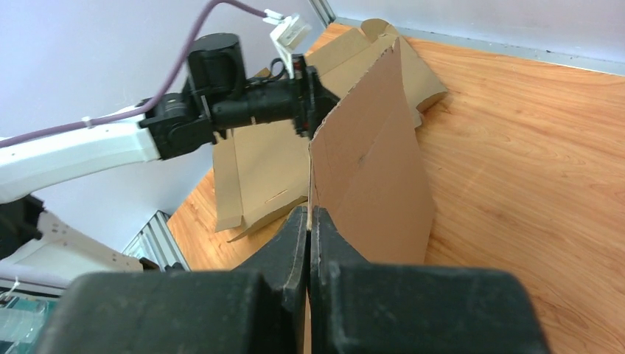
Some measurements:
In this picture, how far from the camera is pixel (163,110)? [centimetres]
Approx. 38.6 centimetres

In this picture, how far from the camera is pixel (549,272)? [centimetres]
Approx. 38.2 centimetres

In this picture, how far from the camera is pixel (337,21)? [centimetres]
Approx. 88.4 centimetres

